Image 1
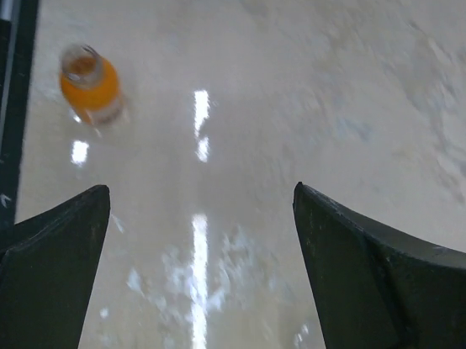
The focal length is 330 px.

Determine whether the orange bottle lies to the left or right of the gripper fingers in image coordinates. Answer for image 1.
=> Left
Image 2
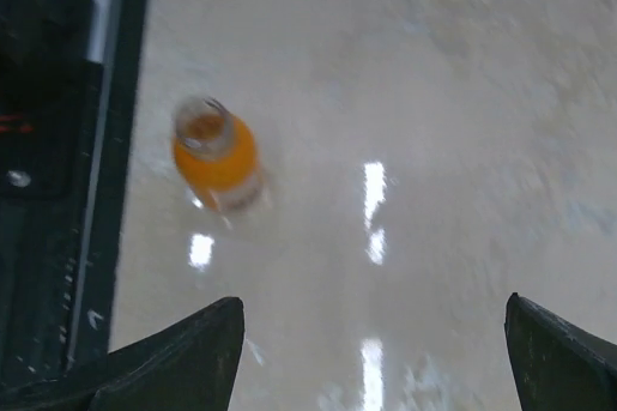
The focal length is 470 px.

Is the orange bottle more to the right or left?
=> Left
